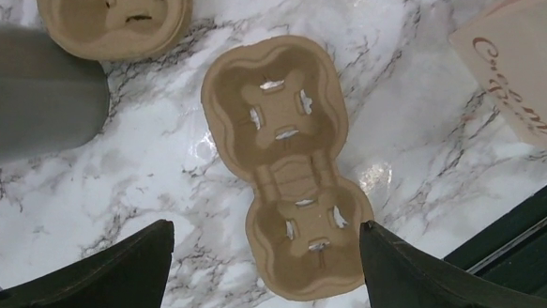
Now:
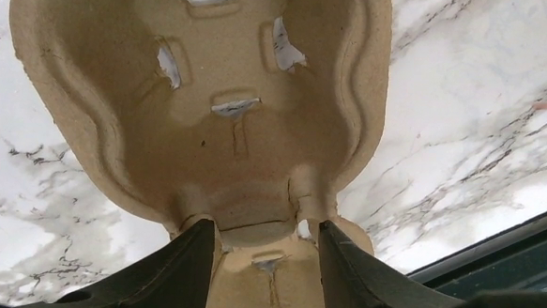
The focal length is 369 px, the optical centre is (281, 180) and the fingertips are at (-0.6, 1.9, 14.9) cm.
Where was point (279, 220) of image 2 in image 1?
[307, 176]
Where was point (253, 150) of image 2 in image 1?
[293, 145]
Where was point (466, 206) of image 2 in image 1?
[452, 197]
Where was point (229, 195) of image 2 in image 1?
[281, 164]
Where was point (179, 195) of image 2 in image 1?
[258, 171]
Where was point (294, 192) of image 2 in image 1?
[315, 165]
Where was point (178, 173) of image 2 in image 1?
[258, 162]
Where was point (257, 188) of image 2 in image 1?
[294, 158]
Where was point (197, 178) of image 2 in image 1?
[266, 159]
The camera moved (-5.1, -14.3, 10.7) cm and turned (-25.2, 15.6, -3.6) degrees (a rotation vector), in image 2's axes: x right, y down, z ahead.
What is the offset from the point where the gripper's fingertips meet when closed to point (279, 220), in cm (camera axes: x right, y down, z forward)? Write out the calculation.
In image 1: (307, 176)
Lens distortion: small
With the camera's turn undone = (307, 176) rotated by (25.2, -15.6, 3.6) degrees = (207, -3)
Shift in y = -3 - 220 = -223 px
Pixels from centre = -3 - 180 = -183 px
Depth = (focal length · move down - pixels from centre · move ahead) / shift = (369 · (-14.3) - (-183) · 10.7) / (-223) = (-5276.7 - (-1958.1)) / (-223) = -3318.6 / (-223) = 14.9 cm
Right of the camera = (x - centre x) · depth / focal length = (279 - 281) · 14.9 / 369 = -0.1 cm
Down from the camera = (y - centre y) · depth / focal length = (220 - 180) · 14.9 / 369 = 1.6 cm
Offset = (right, down, depth) - fingertips = (-0.1, 1.6, 14.9) - (-0.6, 1.9, 14.9) = (0.5, -0.3, 0.0) cm
Between the fingers? yes
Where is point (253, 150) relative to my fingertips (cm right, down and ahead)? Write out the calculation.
In image 1: (293, 145)
Lens distortion: small
With the camera's turn undone = (293, 145) rotated by (25.2, -15.6, 3.6) degrees = (191, -46)
Shift in y = -46 - 150 = -196 px
Pixels from centre = -46 - 180 = -226 px
Depth = (focal length · move down - pixels from centre · move ahead) / shift = (369 · (-14.3) - (-226) · 10.7) / (-196) = (-5276.7 - (-2418.2)) / (-196) = -2858.5 / (-196) = 14.6 cm
Right of the camera = (x - centre x) · depth / focal length = (253 - 281) · 14.6 / 369 = -1.1 cm
Down from the camera = (y - centre y) · depth / focal length = (150 - 180) · 14.6 / 369 = -1.2 cm
Offset = (right, down, depth) - fingertips = (-1.1, -1.2, 14.6) - (-0.6, 1.9, 14.9) = (-0.5, -3.1, -0.3) cm
Between the fingers? no
